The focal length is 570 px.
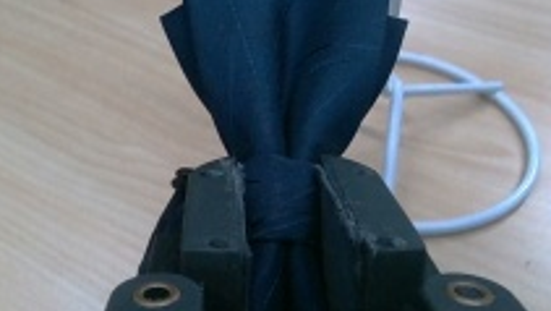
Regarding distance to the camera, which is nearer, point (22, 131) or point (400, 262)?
point (400, 262)

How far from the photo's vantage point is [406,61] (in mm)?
330

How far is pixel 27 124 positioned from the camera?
0.28 m

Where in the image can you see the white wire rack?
(468, 142)

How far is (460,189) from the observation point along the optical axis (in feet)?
0.84

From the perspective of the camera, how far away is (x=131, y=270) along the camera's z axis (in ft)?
0.72

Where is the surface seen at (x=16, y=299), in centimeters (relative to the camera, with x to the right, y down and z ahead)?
(-9.8, 5.4, 20.6)

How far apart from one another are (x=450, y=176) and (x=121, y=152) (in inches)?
6.05

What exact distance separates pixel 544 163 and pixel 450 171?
45 mm

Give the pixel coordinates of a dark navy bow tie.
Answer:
[283, 77]

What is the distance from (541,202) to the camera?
0.25 m

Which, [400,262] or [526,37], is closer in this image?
[400,262]

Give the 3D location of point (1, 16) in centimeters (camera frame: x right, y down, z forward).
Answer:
(-18.3, -9.2, 36.8)

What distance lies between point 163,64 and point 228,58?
0.23 meters

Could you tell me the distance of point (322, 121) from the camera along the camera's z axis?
0.11 m

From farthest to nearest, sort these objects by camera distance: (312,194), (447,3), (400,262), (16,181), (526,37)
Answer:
(447,3)
(526,37)
(16,181)
(312,194)
(400,262)

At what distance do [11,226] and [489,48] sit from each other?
0.917 feet

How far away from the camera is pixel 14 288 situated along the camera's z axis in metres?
0.21

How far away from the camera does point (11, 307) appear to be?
0.20m
